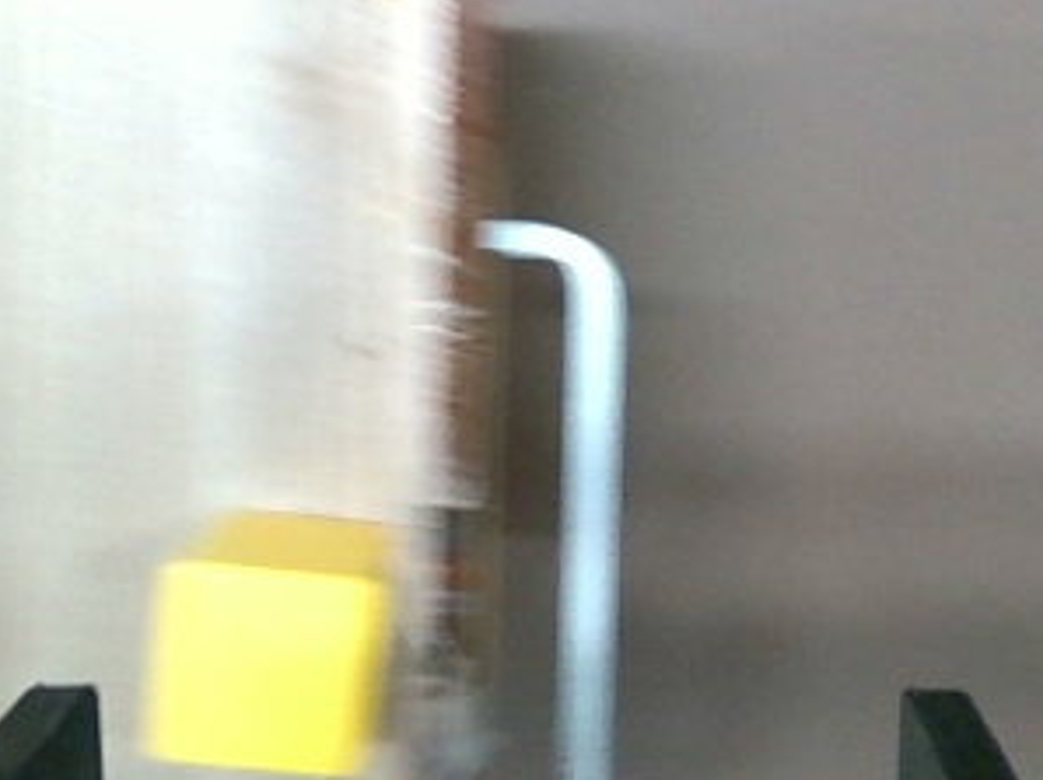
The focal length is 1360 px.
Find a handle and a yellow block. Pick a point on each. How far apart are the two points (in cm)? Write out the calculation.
Handle: pixel (589, 561), depth ≈ 47.8 cm
Yellow block: pixel (271, 627), depth ≈ 31.6 cm
Offset in the image plane ≈ 7.9 cm
Depth offset = 47.8 - 31.6 = 16.2 cm
Total distance = sqrt(offset in the image plane^2 + depth offset^2) = sqrt(7.9^2 + 16.2^2) = 18.0 cm
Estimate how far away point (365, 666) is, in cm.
32.0
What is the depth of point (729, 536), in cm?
47.8
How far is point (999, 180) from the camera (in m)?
0.471
